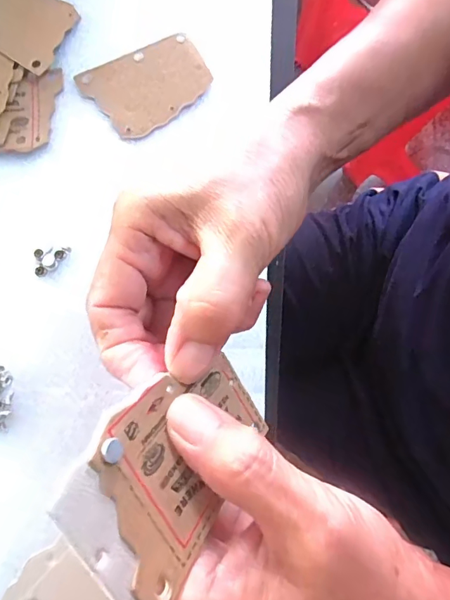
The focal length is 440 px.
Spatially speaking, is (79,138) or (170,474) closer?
(170,474)

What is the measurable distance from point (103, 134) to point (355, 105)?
0.498 feet

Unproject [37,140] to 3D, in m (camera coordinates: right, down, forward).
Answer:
(-0.115, -0.098, 0.261)

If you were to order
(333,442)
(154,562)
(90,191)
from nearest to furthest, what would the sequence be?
(154,562)
(90,191)
(333,442)

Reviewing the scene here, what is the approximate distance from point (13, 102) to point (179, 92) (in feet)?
0.339

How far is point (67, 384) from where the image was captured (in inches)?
9.64

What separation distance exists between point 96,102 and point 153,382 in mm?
196

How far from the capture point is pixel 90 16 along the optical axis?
274mm

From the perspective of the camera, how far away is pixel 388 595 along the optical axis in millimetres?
153

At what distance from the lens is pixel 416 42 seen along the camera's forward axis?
0.707 ft

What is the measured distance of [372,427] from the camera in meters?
0.386

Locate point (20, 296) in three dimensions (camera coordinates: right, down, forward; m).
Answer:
(-0.115, -0.003, 0.251)

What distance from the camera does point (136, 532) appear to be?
5.54 inches

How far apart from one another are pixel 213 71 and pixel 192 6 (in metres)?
0.052

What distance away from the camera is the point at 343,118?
0.673 feet

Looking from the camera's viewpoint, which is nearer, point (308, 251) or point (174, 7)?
point (174, 7)

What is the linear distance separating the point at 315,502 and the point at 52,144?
23.7 cm

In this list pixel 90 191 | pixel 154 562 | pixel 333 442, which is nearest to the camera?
pixel 154 562

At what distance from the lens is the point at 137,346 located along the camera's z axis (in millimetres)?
170

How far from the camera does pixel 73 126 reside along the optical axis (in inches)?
10.33

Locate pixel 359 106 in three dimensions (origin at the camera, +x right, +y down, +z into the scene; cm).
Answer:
(6.8, -9.8, 20.8)

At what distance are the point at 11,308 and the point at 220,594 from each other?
179 mm

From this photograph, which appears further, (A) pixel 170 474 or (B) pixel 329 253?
(B) pixel 329 253
